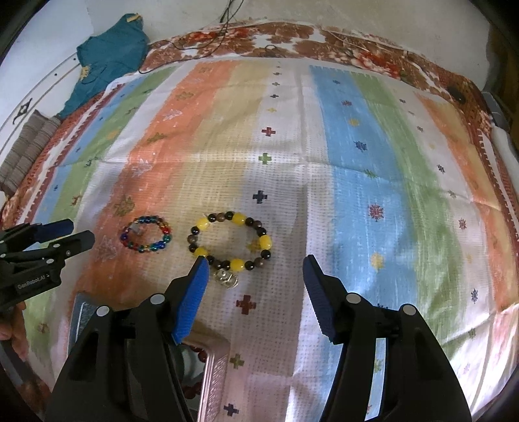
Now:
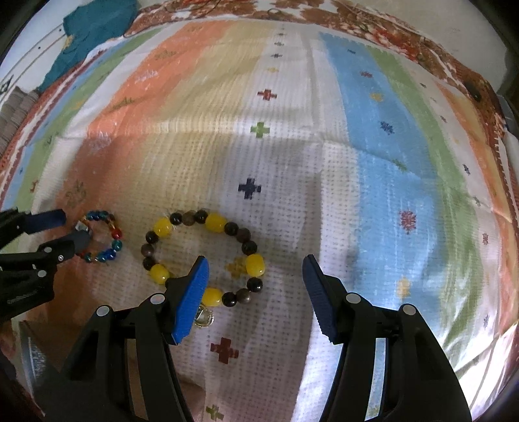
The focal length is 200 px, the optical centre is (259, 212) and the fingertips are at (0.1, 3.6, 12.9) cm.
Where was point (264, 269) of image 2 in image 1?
[271, 245]
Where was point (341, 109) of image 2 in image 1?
[323, 137]
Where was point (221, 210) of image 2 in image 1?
[242, 211]
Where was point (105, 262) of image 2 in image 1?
[155, 251]
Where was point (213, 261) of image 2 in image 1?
[238, 243]
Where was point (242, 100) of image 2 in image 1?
[251, 137]
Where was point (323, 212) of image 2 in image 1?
[308, 208]
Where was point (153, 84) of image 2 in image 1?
[180, 122]
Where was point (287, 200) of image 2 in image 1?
[285, 203]
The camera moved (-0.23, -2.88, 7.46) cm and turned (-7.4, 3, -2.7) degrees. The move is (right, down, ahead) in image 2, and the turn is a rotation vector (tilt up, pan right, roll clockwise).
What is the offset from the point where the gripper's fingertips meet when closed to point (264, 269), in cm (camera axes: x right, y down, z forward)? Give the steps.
Match in image 1: (271, 245)
Lens distortion: small
Without the rotation = (271, 245) rotated by (7.4, -3, 2.7) degrees = (259, 219)
Parallax in y = 219 - 269 = -50 px
Pixels from centre = 219 - 212 = 7 px
Depth = (focal length · move down - pixels from centre · move ahead) / parallax = (200 · (-2.88) - 7 · 7.46) / (-50) = (-576 - 52.22) / (-50) = -628.22 / (-50) = 12.6 cm
Right of the camera = (x - centre x) · depth / focal length = (264 - 259) · 12.6 / 200 = 0.3 cm
Down from the camera = (y - centre y) · depth / focal length = (269 - 212) · 12.6 / 200 = 3.6 cm
Offset = (right, down, depth) - fingertips = (0.3, 3.6, 12.6) - (0.1, 3.6, 12.9) = (0.2, 0.0, -0.3) cm
Between the fingers? yes
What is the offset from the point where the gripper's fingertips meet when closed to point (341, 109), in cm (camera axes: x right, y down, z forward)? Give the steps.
Match in image 1: (323, 137)
Lens distortion: too large to triangulate
Estimated depth ≈ 18.1 cm
Right of the camera ≈ 8.8 cm
Down from the camera ≈ -11.0 cm
Offset = (right, down, depth) - fingertips = (8.8, -11.0, 18.1) - (0.1, 3.6, 12.9) = (8.7, -14.6, 5.2) cm
Between the fingers? no
